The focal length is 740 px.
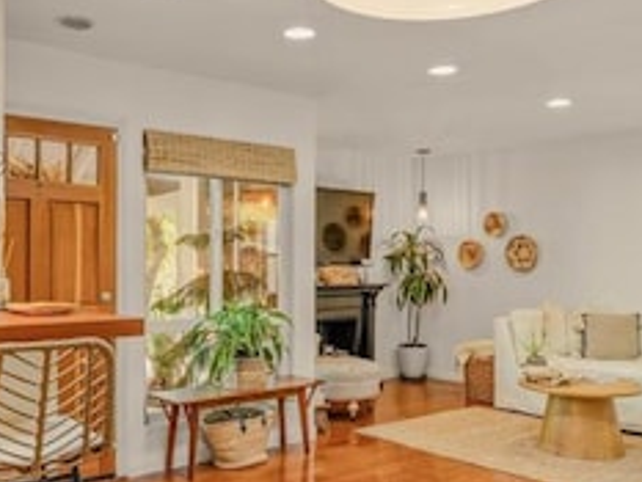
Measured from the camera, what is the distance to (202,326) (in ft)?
15.1

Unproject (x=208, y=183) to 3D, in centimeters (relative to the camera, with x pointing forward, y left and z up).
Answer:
(486, 76, 36)

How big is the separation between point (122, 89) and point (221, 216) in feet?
3.44

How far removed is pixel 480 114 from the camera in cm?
610

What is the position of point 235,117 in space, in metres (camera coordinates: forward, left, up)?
(4.92, 0.58, 0.80)

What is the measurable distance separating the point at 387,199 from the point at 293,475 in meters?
4.70

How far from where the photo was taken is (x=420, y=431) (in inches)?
219

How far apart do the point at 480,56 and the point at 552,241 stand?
10.7 ft

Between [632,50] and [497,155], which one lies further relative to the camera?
[497,155]

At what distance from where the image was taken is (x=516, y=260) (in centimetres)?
750

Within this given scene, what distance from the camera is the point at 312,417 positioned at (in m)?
5.17

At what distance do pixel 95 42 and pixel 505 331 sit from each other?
13.6ft

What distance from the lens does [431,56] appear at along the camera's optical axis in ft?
14.6

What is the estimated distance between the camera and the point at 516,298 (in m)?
7.55

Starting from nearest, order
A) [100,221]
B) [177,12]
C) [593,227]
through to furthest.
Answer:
1. [177,12]
2. [100,221]
3. [593,227]

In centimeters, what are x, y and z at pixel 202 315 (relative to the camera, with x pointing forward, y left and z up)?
(482, 80, -51)

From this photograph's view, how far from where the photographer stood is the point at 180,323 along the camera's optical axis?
4.71 metres

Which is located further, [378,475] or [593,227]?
[593,227]

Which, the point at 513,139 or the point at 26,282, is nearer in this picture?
the point at 26,282

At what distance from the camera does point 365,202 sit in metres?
8.17

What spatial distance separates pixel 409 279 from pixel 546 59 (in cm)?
376

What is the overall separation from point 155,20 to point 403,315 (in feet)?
17.6

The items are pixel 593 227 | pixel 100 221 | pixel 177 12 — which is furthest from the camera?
pixel 593 227
